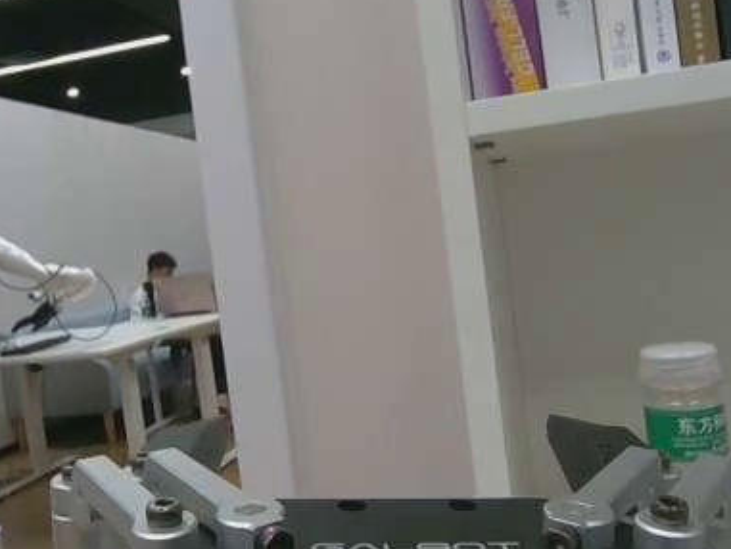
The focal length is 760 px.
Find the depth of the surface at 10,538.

299.5 cm

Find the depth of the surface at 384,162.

65.6 cm

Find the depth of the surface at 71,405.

439.1 cm

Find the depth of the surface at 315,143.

67.1 cm

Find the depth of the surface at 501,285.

52.3 cm

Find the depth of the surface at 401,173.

65.3 cm

